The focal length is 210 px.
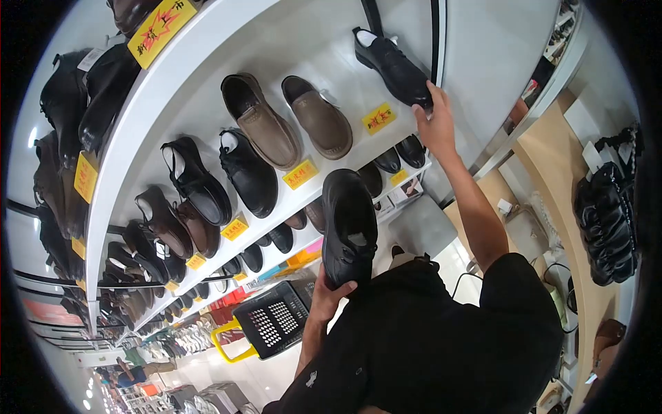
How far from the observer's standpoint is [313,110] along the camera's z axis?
42.7 cm

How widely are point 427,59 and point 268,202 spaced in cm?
52.6

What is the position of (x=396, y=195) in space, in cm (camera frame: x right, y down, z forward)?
(37.9, -4.8, 117.1)

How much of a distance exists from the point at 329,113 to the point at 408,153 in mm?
435

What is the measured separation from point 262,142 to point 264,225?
0.207 m

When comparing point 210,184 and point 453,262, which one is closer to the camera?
point 210,184

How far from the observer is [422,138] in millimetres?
370

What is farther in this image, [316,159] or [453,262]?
[453,262]

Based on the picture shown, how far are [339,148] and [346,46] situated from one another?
348 millimetres

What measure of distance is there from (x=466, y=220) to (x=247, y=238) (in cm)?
52.6

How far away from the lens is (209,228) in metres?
0.523

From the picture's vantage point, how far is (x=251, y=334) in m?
1.100

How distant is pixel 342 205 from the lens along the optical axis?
352mm

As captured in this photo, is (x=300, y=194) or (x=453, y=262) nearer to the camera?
(x=300, y=194)

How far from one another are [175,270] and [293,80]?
2.371ft

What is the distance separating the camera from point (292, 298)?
62.53 inches

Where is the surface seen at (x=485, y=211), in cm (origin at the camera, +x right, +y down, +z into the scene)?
(29.7, 1.6, 32.4)

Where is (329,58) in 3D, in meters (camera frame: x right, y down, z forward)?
(-0.002, -0.423, 0.509)

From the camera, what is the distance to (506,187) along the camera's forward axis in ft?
2.056

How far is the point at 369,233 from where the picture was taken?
1.179 ft

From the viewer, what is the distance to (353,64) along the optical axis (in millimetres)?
492
